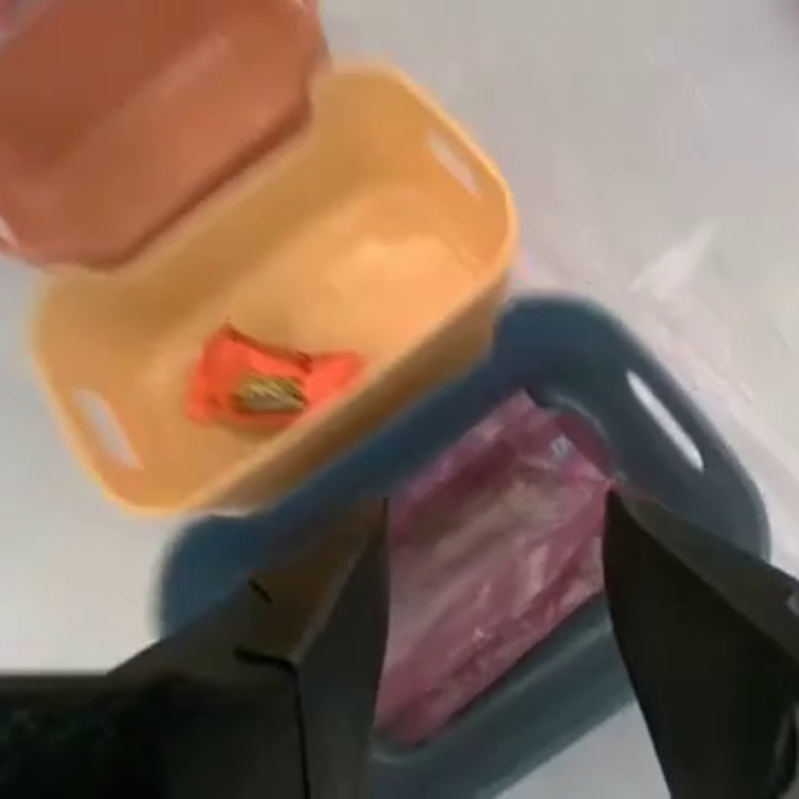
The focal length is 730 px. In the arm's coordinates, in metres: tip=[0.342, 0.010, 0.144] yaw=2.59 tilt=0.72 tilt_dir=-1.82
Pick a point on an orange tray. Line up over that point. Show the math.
Orange tray: at (342, 254)
Going straight down, the gripper lands at: (577, 583)
Error right in the image ≈ -0.087 m
Error up in the image ≈ 0.130 m
Image right, in the arm's axes = (cos(yaw), sin(yaw)) = (cos(2.59), sin(2.59)) = (-0.852, 0.524)
Image up, in the arm's axes = (-sin(yaw), cos(yaw)) = (-0.524, -0.852)
Move = error right × image right + error up × image up = -0.087 × (-0.852, 0.524) + 0.130 × (-0.524, -0.852) = (0.006, -0.156) m
Target = tip + move = (0.342, 0.010) + (0.006, -0.156) = (0.348, -0.146) m
Distance to move = √(0.006² + (-0.156)²) = 0.156 m
Lined up to begin with (within 0.02 m)? 0.156 ≥ 0.02, so no
